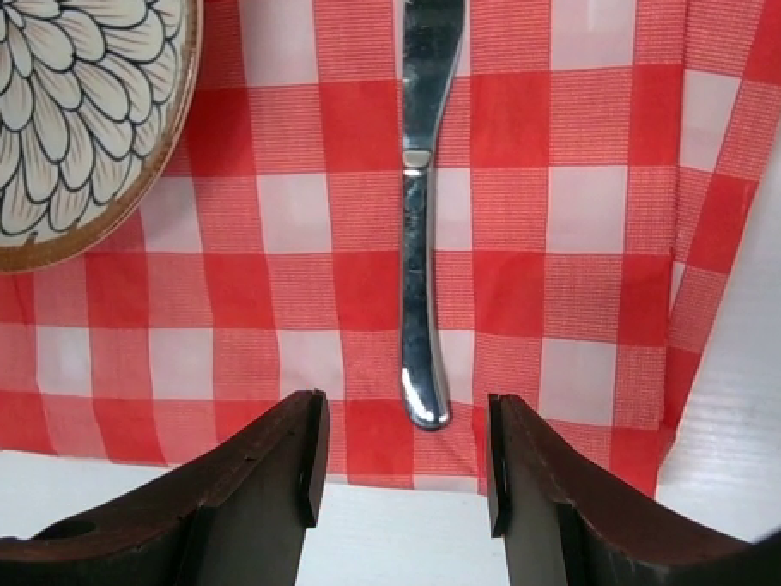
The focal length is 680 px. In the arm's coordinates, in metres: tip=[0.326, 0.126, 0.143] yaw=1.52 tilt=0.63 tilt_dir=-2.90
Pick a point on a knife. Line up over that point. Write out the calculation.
Knife: at (440, 4)
Where the gripper would land: (482, 290)
Offset right in the image ≈ -0.016 m
Offset up in the image ≈ 0.103 m
Image right, in the arm's axes = (cos(yaw), sin(yaw)) = (cos(1.52), sin(1.52)) = (0.051, 0.999)
Image up, in the arm's axes = (-sin(yaw), cos(yaw)) = (-0.999, 0.051)
Move = offset right * image right + offset up * image up = -0.016 * (0.051, 0.999) + 0.103 * (-0.999, 0.051) = (-0.104, -0.011) m
New position = tip + move = (0.326, 0.126) + (-0.104, -0.011) = (0.222, 0.115) m
Distance to move = sqrt((-0.104)^2 + (-0.011)^2) = 0.105 m
Lined up to begin with (within 0.02 m)? 0.105 >= 0.02, so no
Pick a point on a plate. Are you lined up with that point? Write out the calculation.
Plate: at (35, 38)
Where the gripper would land: (482, 290)
Offset right in the image ≈ -0.178 m
Offset up in the image ≈ 0.096 m
Image right, in the arm's axes = (cos(yaw), sin(yaw)) = (cos(1.52), sin(1.52)) = (0.051, 0.999)
Image up, in the arm's axes = (-sin(yaw), cos(yaw)) = (-0.999, 0.051)
Move = offset right * image right + offset up * image up = -0.178 * (0.051, 0.999) + 0.096 * (-0.999, 0.051) = (-0.105, -0.173) m
New position = tip + move = (0.326, 0.126) + (-0.105, -0.173) = (0.221, -0.047) m
Distance to move = sqrt((-0.105)^2 + (-0.173)^2) = 0.202 m
Lined up (within 0.02 m)? 0.202 >= 0.02, so no
